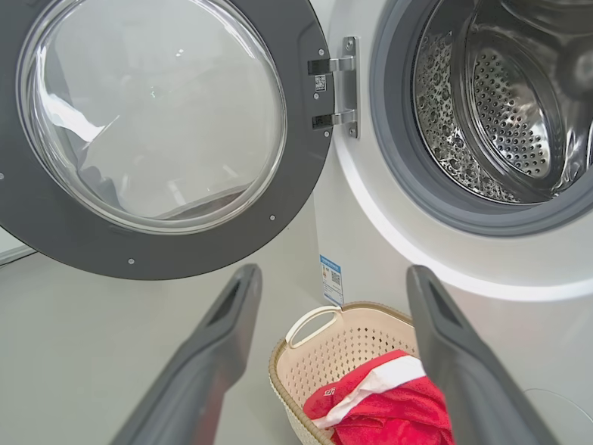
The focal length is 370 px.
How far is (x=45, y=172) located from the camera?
0.408 m

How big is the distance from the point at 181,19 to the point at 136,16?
42 millimetres

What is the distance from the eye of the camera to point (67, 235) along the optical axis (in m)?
0.437

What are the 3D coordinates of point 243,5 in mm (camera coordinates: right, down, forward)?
(-58, -237, 442)

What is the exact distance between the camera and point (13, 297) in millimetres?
974

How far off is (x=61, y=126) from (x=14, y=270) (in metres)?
0.974

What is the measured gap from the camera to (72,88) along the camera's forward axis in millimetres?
393

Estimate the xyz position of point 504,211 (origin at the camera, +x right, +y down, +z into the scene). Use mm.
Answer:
(243, -13, 426)

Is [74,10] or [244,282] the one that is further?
[74,10]

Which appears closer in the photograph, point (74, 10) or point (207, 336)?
point (207, 336)

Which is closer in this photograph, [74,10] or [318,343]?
[74,10]

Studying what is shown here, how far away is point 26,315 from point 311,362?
29.88 inches

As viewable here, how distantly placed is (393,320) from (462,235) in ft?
0.536

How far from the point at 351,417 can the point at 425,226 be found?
274 mm

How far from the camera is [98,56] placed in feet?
1.293

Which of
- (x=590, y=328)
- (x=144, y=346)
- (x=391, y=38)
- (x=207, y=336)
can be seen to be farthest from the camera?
(x=144, y=346)

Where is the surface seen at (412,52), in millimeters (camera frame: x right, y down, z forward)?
(145, -210, 483)

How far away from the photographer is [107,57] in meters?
0.397

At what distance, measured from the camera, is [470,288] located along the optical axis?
455 millimetres

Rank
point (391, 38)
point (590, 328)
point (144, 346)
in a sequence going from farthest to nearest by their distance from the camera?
point (144, 346) → point (391, 38) → point (590, 328)

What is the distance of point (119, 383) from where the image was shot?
0.657 metres

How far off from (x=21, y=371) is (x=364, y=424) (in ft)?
2.222

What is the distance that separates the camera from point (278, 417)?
562mm
